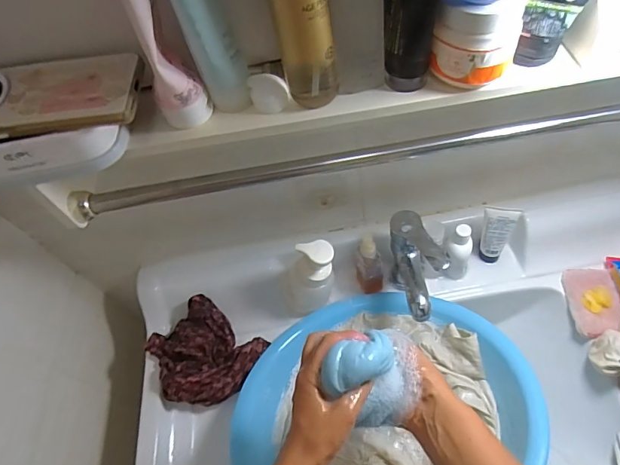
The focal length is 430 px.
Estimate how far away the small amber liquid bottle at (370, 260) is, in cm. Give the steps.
Endpoints: (365, 233), (372, 293)
True span ~ 9.0 cm
Apparent span = sqrt((372 - 365)**2 + (293 - 233)**2) = 60 px
Distance from the camera = focal length * true span / apparent span = 430 * 9.0 / 60 = 64.5 cm
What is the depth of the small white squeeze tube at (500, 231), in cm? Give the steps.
Endpoints: (500, 207), (492, 263)
True span ~ 8.6 cm
Apparent span = sqrt((500 - 492)**2 + (263 - 207)**2) = 57 px
Distance from the camera = focal length * true span / apparent span = 430 * 8.6 / 57 = 64.9 cm
